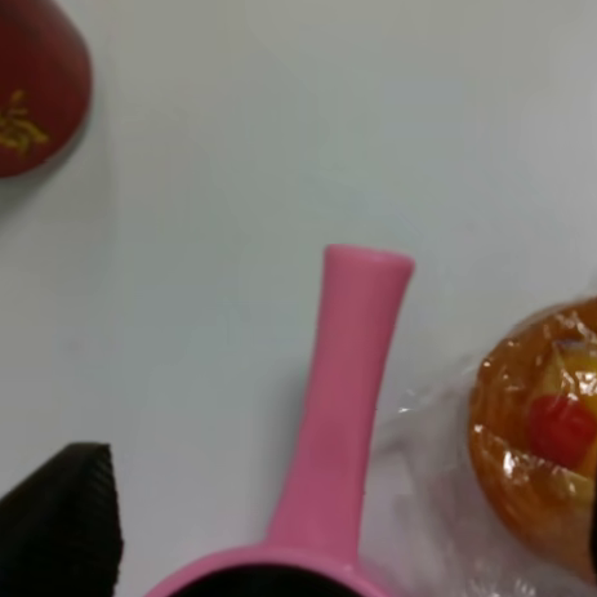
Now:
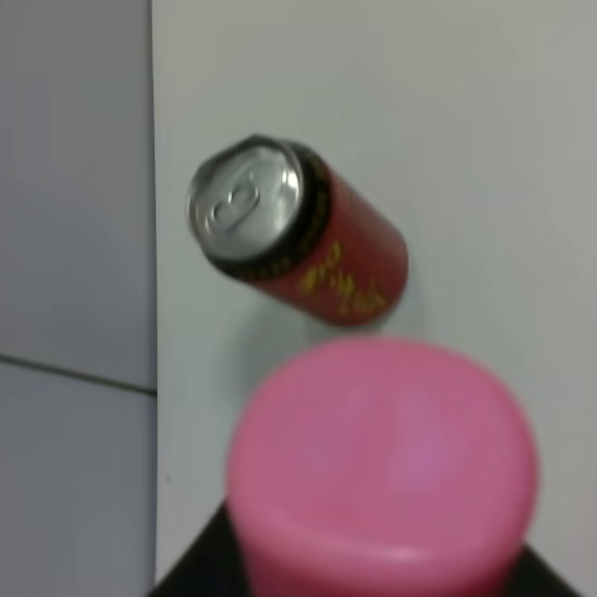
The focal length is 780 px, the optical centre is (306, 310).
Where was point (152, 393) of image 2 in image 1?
out of view
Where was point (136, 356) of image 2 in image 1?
out of view
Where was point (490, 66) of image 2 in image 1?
out of view
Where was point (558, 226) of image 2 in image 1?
[301, 25]
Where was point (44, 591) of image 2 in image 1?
out of view
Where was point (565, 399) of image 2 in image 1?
[284, 259]
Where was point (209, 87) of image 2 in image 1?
out of view
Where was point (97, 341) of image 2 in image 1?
out of view
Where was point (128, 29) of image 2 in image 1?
out of view
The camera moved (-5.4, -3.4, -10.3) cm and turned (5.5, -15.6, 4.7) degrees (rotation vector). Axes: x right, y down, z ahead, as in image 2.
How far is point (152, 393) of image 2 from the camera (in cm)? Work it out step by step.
Same point in image 1: out of view, so can't triangulate
Depth by eye ~ 45.1 cm
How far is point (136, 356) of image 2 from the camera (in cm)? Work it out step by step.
Same point in image 1: out of view, so can't triangulate
Depth by eye ~ 44.5 cm
